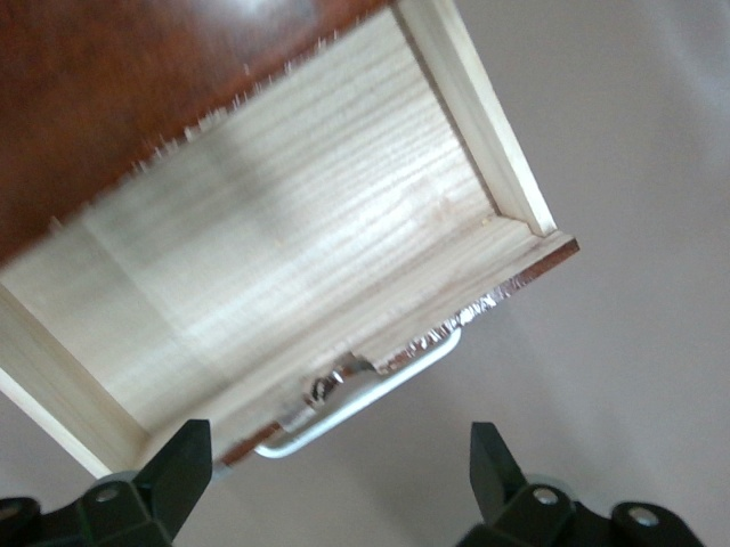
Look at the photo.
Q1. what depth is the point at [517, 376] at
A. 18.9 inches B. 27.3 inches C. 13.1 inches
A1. A. 18.9 inches

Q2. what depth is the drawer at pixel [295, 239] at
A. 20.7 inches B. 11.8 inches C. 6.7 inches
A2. B. 11.8 inches

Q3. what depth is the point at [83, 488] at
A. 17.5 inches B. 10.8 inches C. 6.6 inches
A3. A. 17.5 inches

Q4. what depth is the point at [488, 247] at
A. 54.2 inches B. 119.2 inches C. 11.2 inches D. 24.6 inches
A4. C. 11.2 inches

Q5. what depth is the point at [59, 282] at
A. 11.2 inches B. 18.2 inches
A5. A. 11.2 inches

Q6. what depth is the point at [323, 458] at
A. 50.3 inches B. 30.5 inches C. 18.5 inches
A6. C. 18.5 inches

